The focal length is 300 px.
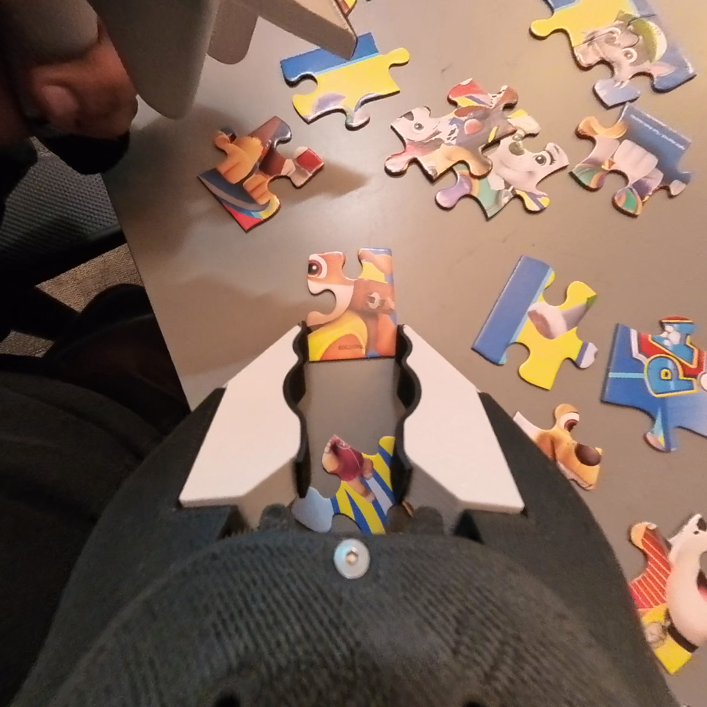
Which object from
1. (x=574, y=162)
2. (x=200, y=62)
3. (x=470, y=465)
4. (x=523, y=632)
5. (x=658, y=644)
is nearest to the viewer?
(x=523, y=632)

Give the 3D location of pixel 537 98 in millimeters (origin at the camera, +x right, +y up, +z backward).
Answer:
(109, 152, -176)

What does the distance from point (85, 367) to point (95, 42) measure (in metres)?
0.200

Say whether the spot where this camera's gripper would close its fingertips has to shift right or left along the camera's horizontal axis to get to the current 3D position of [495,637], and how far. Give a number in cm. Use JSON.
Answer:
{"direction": "right", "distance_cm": 2.0}

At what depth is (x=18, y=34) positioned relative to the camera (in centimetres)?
10.0

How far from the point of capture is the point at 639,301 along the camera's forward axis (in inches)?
6.21

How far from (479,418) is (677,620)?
0.163 meters

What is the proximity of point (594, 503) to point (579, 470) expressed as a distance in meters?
0.017

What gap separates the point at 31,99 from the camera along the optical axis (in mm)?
116

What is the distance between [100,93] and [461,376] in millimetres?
180

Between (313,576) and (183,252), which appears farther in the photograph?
(183,252)

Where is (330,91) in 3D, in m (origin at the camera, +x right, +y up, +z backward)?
(-0.014, 0.154, -0.175)

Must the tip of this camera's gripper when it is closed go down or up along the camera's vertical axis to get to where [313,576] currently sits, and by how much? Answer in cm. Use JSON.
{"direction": "down", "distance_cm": 5.0}

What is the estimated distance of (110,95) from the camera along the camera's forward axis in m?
0.123

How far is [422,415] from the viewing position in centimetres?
8.3

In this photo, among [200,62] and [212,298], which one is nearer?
[200,62]

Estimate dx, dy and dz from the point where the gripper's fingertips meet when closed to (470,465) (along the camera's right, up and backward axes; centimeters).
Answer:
(2.8, -4.1, 8.3)

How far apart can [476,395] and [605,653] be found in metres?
0.057

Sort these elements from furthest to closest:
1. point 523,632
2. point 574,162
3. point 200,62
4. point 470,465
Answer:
point 574,162 > point 200,62 > point 470,465 > point 523,632

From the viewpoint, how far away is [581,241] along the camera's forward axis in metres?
0.163

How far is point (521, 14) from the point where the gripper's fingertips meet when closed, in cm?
22.3

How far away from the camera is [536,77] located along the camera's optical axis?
17.8 centimetres

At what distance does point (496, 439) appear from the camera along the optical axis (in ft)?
0.250

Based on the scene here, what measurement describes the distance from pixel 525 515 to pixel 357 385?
0.325 ft

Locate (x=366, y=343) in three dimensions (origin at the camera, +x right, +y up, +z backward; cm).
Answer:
(0.7, 0.5, -15.5)

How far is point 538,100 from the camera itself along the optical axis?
0.176m

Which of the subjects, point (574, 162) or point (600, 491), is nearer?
point (600, 491)
